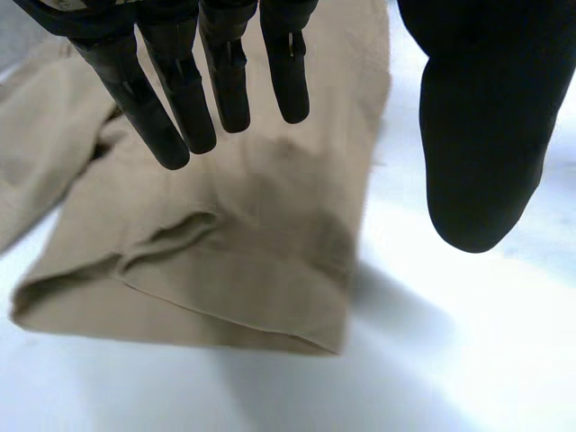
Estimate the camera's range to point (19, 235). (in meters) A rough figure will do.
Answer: 0.29 meters.
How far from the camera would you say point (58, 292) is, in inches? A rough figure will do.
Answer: 9 inches.
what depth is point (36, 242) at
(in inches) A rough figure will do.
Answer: 11 inches.
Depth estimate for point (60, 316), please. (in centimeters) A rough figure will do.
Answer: 23 centimeters.
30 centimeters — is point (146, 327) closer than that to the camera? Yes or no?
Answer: Yes.
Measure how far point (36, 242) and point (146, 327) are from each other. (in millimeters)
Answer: 150 millimeters.
